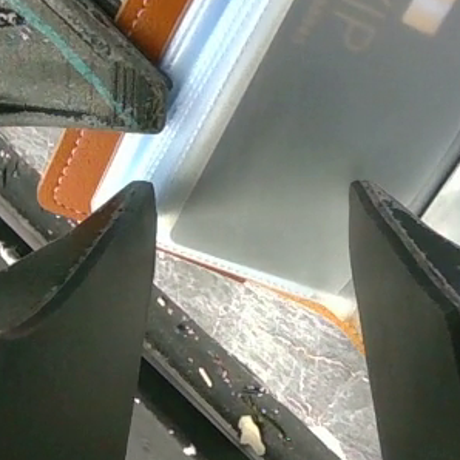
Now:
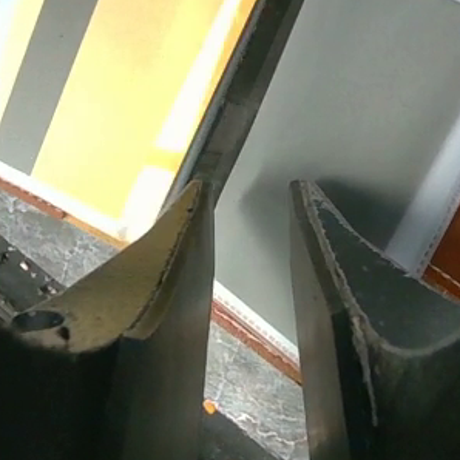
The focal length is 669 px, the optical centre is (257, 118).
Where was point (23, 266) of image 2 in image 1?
[169, 309]
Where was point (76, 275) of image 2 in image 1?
[229, 332]
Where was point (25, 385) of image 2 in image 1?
on the gripper
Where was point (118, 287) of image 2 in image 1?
on the gripper
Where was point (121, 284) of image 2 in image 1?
on the gripper
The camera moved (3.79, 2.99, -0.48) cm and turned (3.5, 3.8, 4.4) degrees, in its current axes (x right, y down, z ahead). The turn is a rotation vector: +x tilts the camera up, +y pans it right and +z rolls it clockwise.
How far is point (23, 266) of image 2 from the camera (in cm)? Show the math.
Match in image 1: (169, 309)
Lens distortion: small
Corrected for the turn = (169, 309) rotated by (-3.5, -3.8, -4.4) degrees = (138, 364)
Parallax in x = 138 − 23 = 115 px
Pixels from centre = 138 − 257 = -119 px
Depth = (focal length × move right − pixels from centre × move ahead) ÷ parallax = (669 × 3.79 − (-119) × (-0.48)) ÷ 115 = (2535.51 − 57.12) ÷ 115 = 2478.39 ÷ 115 = 21.6 cm
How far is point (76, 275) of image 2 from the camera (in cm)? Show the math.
Match in image 1: (229, 332)
Lens distortion: small
Corrected for the turn = (229, 332) rotated by (-3.5, -3.8, -4.4) degrees = (202, 382)
Parallax in x = 202 − 76 = 126 px
Pixels from centre = 202 − 257 = -55 px
Depth = (focal length × move right − pixels from centre × move ahead) ÷ parallax = (669 × 3.79 − (-55) × (-0.48)) ÷ 126 = (2535.51 − 26.4) ÷ 126 = 2509.11 ÷ 126 = 19.9 cm
